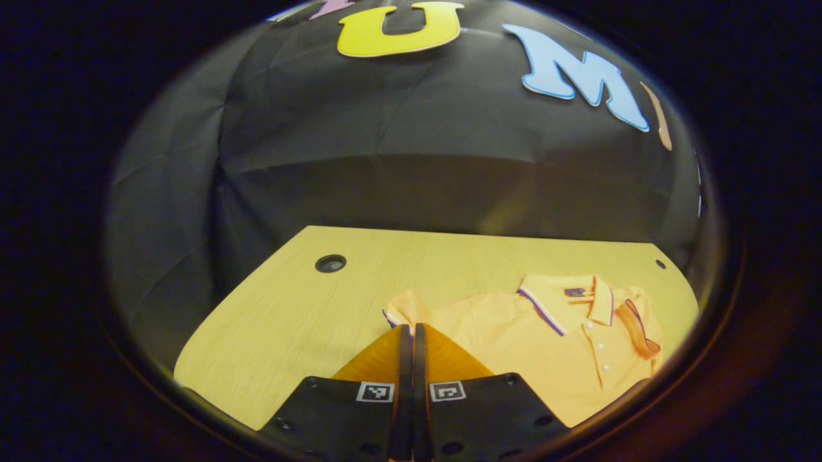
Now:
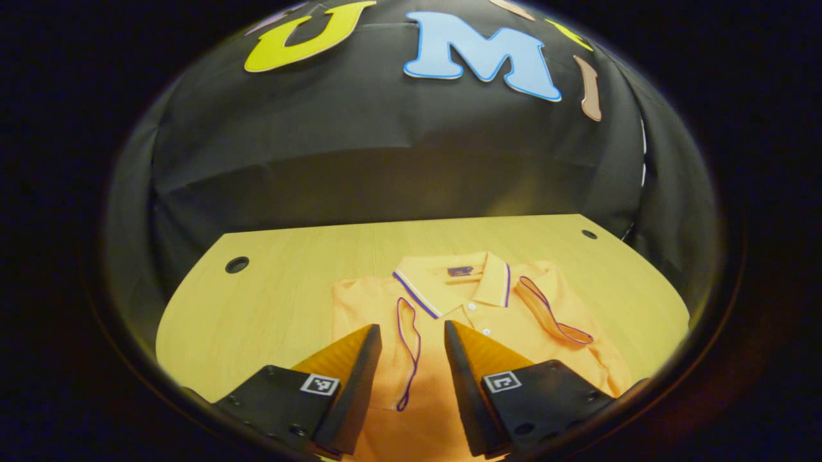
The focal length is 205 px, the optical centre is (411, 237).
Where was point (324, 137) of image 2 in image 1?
[445, 139]
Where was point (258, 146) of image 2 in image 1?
[364, 137]
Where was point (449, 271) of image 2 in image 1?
[566, 291]
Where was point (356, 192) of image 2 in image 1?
[472, 201]
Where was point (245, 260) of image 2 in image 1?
[340, 259]
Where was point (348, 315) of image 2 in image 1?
[479, 329]
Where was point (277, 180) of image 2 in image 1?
[384, 177]
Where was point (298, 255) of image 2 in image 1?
[409, 260]
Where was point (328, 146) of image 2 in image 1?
[449, 149]
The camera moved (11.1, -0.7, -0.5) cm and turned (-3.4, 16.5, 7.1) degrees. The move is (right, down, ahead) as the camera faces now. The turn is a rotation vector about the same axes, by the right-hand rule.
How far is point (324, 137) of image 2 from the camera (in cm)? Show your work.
Same point in image 1: (445, 139)
Lens distortion: too large to triangulate
Depth by eye ≈ 33.7 cm
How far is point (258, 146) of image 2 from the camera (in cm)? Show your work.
Same point in image 1: (364, 137)
Lens distortion: too large to triangulate
Depth by eye ≈ 31.4 cm
